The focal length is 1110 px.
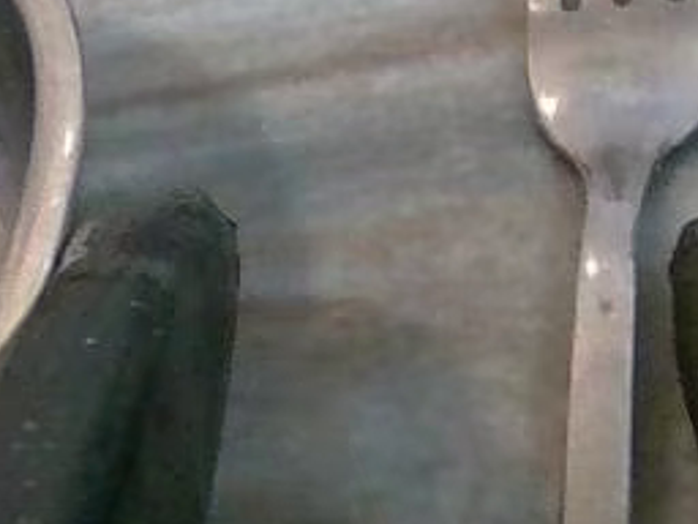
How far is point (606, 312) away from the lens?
0.331 ft

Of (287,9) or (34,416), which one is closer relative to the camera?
(34,416)

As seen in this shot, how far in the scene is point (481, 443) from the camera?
98 millimetres

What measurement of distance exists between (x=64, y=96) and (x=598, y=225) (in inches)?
2.12

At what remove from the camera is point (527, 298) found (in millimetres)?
106

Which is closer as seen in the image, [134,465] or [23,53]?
[134,465]

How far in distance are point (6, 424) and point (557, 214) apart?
0.062m

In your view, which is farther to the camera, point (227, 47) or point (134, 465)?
point (227, 47)

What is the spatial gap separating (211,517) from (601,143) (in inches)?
2.13

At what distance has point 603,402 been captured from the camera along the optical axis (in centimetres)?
9.5

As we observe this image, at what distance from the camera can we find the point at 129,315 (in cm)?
8.4

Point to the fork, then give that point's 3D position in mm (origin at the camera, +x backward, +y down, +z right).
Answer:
(620, 126), at (-115, -14, 28)

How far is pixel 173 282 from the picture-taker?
0.094 metres

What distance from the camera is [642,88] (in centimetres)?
11.8

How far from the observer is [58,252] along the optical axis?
0.101m

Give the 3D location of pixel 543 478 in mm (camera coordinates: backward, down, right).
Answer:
(-94, 18, 16)

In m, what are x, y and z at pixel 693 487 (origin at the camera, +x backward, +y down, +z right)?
(-0.090, 0.018, 0.028)

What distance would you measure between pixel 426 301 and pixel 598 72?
0.033 meters
